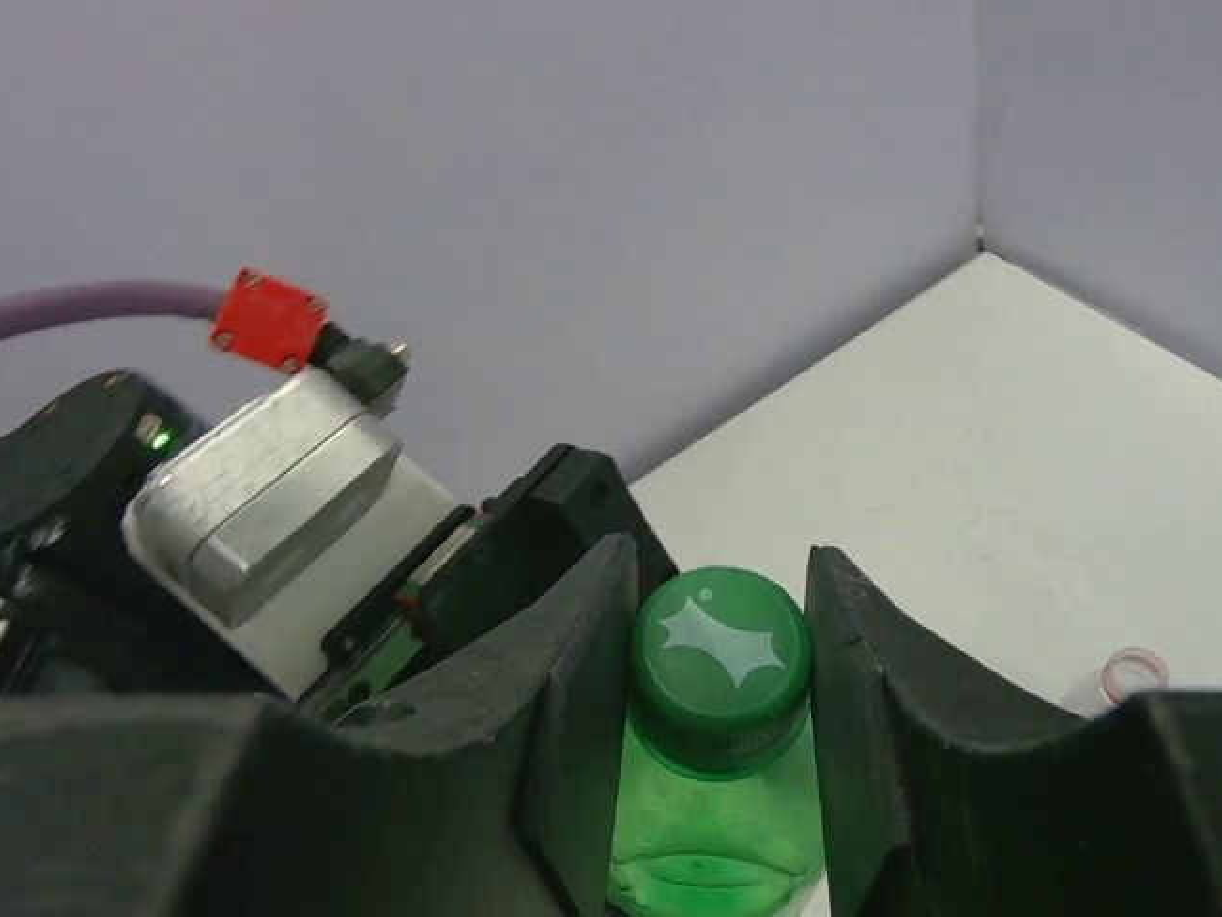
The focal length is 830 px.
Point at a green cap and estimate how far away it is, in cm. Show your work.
Position in the image: (722, 631)
Endpoints: (718, 777), (723, 568)
Span in pixels = sqrt((723 - 718)**2 + (777 - 568)**2) = 209 px
Real span ~ 3.5 cm
Distance from the camera = focal length * real span / span in pixels = 830 * 3.5 / 209 = 13.9 cm
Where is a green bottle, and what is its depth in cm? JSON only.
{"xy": [716, 826], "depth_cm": 15.2}
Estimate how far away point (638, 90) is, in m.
0.611
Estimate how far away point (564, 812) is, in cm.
8.6
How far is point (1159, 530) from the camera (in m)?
0.663
